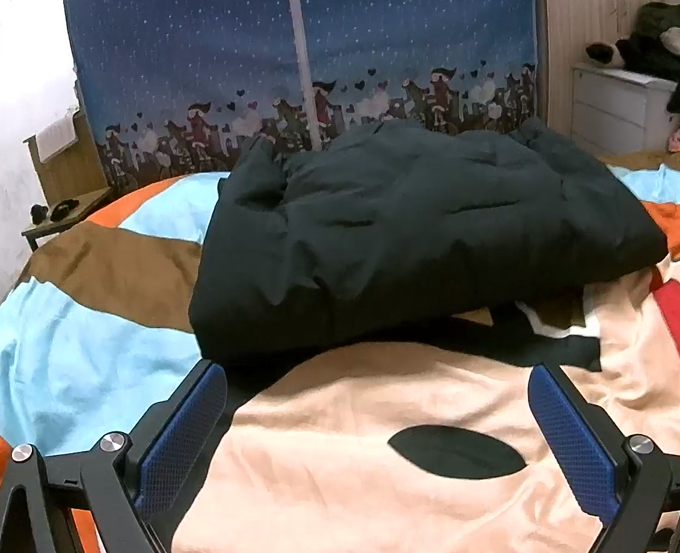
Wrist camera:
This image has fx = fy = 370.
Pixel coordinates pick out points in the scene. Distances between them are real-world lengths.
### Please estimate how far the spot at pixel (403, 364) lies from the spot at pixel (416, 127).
287 millimeters

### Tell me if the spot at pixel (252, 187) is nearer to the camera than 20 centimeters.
No

